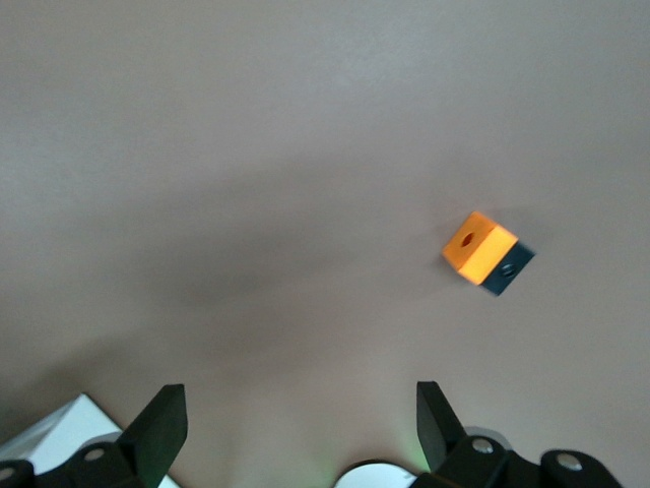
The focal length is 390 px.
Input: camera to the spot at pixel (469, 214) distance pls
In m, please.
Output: 0.526 metres from the camera.
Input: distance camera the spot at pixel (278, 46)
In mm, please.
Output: It's 458 millimetres away.
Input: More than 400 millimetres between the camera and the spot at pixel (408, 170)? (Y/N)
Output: Y.
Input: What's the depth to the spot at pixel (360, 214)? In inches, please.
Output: Somewhere near 20.7 inches.
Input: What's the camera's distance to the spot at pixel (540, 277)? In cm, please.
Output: It's about 55.8 centimetres away.
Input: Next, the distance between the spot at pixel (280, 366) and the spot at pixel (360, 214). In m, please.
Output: Somewhere around 0.265 metres.
